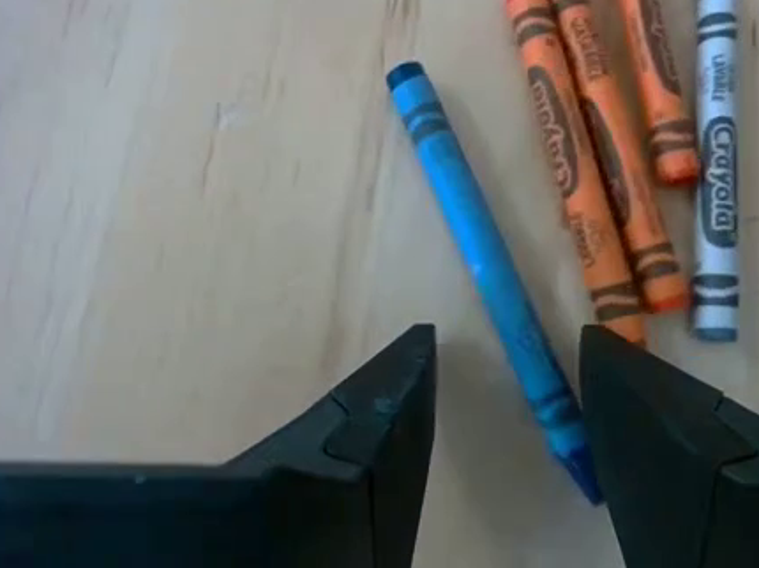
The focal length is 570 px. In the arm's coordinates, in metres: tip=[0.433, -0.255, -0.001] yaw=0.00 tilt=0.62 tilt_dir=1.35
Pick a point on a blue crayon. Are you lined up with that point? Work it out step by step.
Blue crayon: pixel (463, 203)
Where the gripper would land if lowered vertically: (513, 354)
Gap right in the image ≈ -0.011 m
Gap up in the image ≈ 0.028 m
Image right, in the arm's axes = (cos(yaw), sin(yaw)) = (cos(0.00), sin(0.00)) = (1.000, 0.000)
Image up, in the arm's axes = (-sin(yaw), cos(yaw)) = (0.000, 1.000)
Move = gap right × image right + gap up × image up = -0.011 × (1.000, 0.000) + 0.028 × (0.000, 1.000) = (-0.011, 0.028) m
New position = tip + move = (0.433, -0.255) + (-0.011, 0.028) = (0.422, -0.227) m
Length of the move = √((-0.011)² + 0.028²) = 0.030 m
Lined up (within 0.02 m)? 0.030 ≥ 0.02, so no
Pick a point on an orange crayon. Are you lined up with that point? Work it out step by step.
Orange crayon: pixel (608, 277)
Where the gripper would land if lowered vertically: (513, 354)
Gap right in the image ≈ 0.018 m
Gap up in the image ≈ 0.014 m
Image right, in the arm's axes = (cos(yaw), sin(yaw)) = (cos(0.00), sin(0.00)) = (1.000, 0.000)
Image up, in the arm's axes = (-sin(yaw), cos(yaw)) = (0.000, 1.000)
Move = gap right × image right + gap up × image up = 0.018 × (1.000, 0.000) + 0.014 × (0.000, 1.000) = (0.018, 0.014) m
New position = tip + move = (0.433, -0.255) + (0.018, 0.014) = (0.451, -0.241) m
Length of the move = √(0.018² + 0.014²) = 0.023 m
Lined up (within 0.02 m)? 0.023 ≥ 0.02, so no
